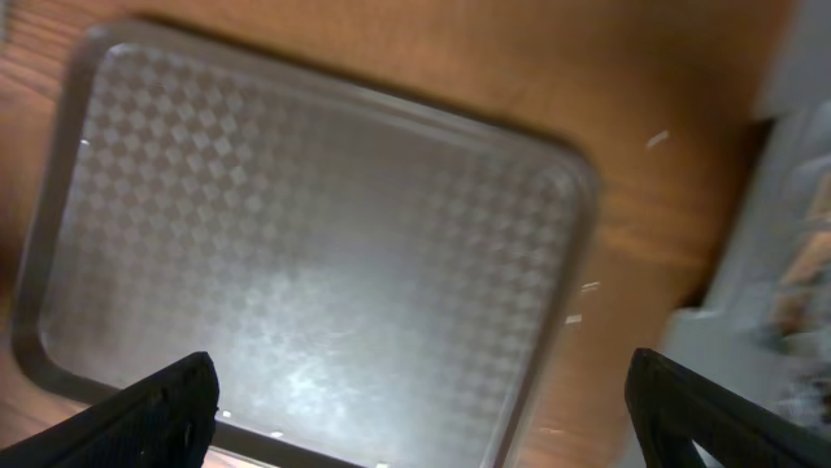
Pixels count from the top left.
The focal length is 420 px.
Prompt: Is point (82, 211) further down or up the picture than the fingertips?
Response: up

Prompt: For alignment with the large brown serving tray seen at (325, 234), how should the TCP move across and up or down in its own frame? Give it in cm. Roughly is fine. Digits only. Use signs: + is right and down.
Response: (-7, 7)

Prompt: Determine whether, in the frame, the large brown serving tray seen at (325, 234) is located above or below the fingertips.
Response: above

